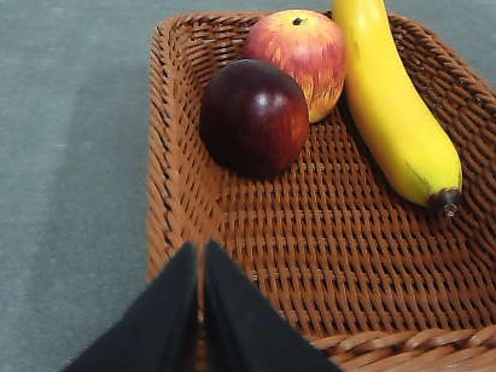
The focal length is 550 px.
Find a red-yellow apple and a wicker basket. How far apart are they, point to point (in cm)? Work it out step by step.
Red-yellow apple: pixel (297, 56), depth ≈ 33.5 cm
Wicker basket: pixel (338, 257), depth ≈ 27.5 cm
Offset in the image plane ≈ 10.9 cm
Depth offset = 33.5 − 27.5 = 6.0 cm
Straight-line distance = √(offset in the image plane² + depth offset²) = √(10.9² + 6.0²) = 12.4 cm
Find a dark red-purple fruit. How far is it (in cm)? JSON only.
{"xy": [254, 115], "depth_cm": 29.4}
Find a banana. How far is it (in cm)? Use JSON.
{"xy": [389, 94], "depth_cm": 33.0}
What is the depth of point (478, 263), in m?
0.27
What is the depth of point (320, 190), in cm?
31.8
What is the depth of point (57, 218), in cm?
30.5
